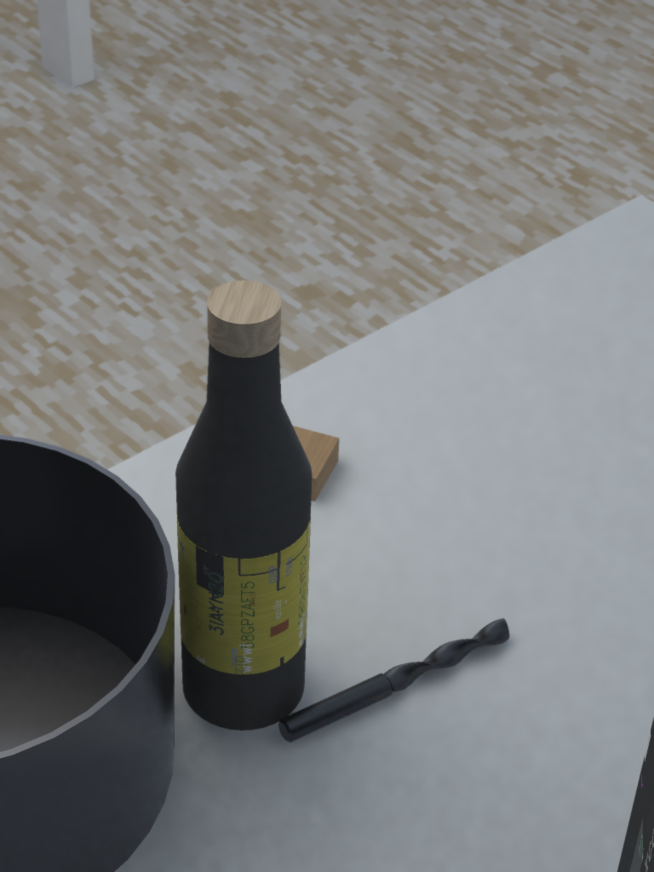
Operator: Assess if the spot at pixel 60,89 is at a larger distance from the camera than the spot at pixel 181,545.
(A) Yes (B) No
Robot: A
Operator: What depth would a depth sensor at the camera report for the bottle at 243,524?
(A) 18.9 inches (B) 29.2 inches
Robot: B
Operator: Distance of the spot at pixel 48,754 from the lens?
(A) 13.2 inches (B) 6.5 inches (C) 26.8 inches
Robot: C
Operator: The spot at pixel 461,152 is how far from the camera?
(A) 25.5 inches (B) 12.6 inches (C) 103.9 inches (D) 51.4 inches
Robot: C
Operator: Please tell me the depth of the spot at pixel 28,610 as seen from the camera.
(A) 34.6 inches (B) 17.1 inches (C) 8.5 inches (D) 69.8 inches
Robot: A
